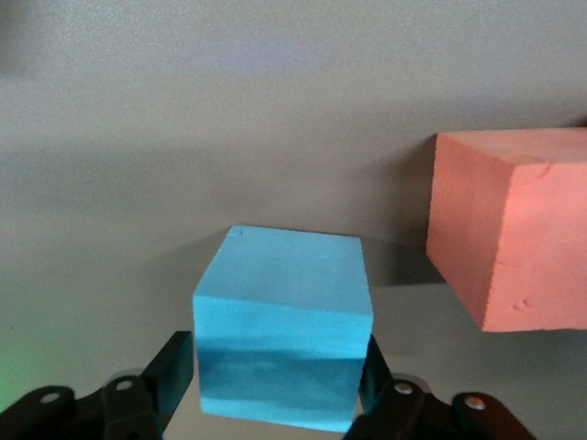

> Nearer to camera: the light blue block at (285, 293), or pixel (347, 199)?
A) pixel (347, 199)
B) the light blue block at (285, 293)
B
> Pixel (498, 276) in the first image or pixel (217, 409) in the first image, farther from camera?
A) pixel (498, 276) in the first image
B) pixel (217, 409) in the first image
B
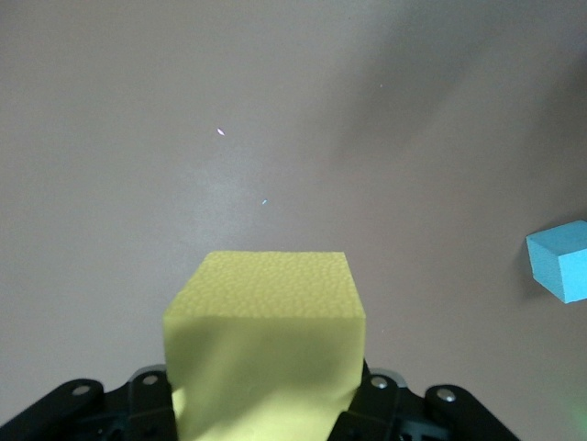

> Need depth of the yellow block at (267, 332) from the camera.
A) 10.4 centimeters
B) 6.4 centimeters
A
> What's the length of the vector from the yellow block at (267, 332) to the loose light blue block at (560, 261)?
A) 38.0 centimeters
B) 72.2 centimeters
A
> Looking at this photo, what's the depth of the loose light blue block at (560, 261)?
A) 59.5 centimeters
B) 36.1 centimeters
B
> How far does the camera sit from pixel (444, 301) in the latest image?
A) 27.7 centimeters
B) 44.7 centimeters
B
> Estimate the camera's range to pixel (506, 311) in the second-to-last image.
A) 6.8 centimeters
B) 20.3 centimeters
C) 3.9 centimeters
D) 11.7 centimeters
D
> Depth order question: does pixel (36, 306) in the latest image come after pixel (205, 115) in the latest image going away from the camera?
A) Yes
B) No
A
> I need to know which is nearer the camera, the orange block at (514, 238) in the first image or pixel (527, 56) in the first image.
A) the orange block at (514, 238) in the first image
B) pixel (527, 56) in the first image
A
